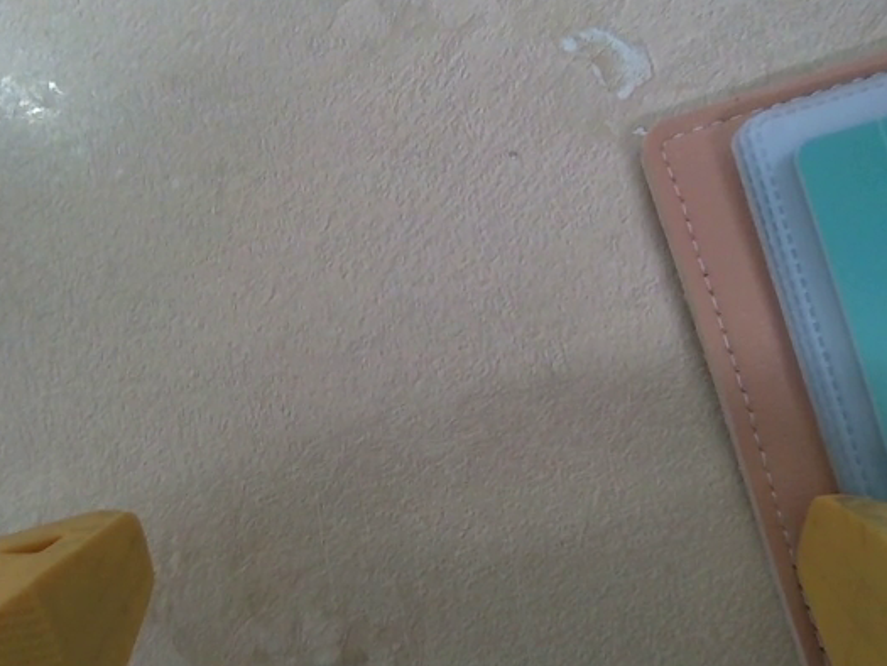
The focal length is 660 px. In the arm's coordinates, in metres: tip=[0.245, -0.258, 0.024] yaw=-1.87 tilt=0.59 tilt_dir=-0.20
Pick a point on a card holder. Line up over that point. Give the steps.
Card holder: pixel (713, 298)
Going straight down, the gripper lands at: (469, 519)
Error right in the picture ≈ 0.037 m
Error up in the picture ≈ 0.035 m
Picture right, in the arm's axes = (cos(yaw), sin(yaw)) = (cos(-1.87), sin(-1.87)) = (-0.295, -0.956)
Picture up, in the arm's axes = (-sin(yaw), cos(yaw)) = (0.956, -0.295)
Move = error right * picture right + error up * picture up = 0.037 * (-0.295, -0.956) + 0.035 * (0.956, -0.295) = (0.023, -0.046) m
Goal = tip + move = (0.245, -0.258) + (0.023, -0.046) = (0.268, -0.304) m
Distance to move = sqrt(0.023^2 + (-0.046)^2) = 0.051 m
Lined up before moving (within 0.02 m)? 0.051 >= 0.02, so no
